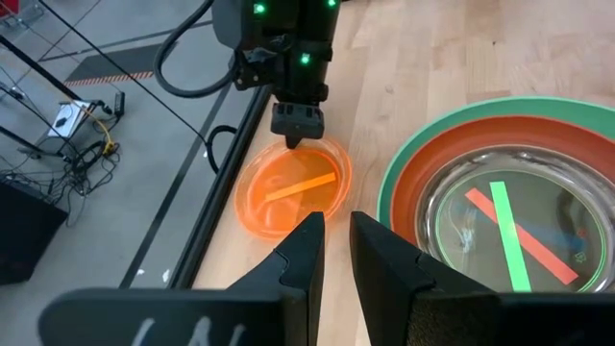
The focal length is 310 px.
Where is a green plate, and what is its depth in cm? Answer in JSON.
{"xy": [586, 114], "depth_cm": 28.9}
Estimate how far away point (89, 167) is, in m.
2.24
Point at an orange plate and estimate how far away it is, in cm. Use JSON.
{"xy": [293, 184], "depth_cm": 40.9}
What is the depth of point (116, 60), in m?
3.36
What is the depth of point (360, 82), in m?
0.48
